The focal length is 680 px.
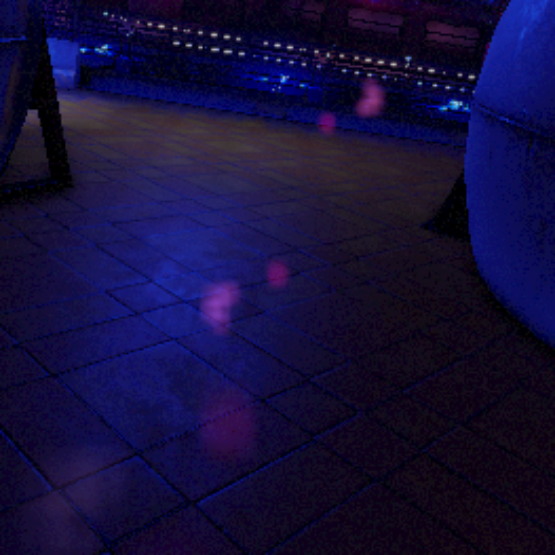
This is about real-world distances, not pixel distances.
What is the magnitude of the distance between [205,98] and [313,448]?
46.3ft

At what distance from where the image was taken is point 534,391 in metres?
4.87

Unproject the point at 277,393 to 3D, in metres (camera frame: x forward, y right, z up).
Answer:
(4.36, 0.01, -0.69)

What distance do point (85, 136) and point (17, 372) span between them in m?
6.77

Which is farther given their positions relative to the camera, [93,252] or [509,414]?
[93,252]

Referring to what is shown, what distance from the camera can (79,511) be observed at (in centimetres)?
323

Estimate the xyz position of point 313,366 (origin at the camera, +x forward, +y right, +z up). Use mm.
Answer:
(4742, 256, -576)

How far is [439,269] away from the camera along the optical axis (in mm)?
6986

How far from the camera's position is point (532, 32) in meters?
5.30

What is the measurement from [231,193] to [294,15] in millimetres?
35430

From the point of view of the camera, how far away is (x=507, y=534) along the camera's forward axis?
137 inches

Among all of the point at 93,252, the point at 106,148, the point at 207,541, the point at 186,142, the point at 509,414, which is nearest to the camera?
the point at 207,541

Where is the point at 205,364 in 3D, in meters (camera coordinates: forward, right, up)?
(4.56, -0.46, -0.54)

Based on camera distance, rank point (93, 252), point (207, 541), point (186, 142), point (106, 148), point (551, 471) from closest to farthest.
point (207, 541)
point (551, 471)
point (93, 252)
point (106, 148)
point (186, 142)

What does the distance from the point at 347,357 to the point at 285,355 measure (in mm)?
450

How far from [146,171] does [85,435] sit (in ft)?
18.3

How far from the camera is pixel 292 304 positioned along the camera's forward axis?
5622 mm

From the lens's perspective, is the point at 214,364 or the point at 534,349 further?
the point at 534,349

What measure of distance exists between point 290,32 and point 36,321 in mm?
39002

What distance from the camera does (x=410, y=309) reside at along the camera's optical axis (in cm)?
590

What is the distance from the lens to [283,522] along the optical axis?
3.35 m

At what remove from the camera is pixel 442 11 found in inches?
1162

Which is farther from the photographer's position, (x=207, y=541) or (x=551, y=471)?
(x=551, y=471)
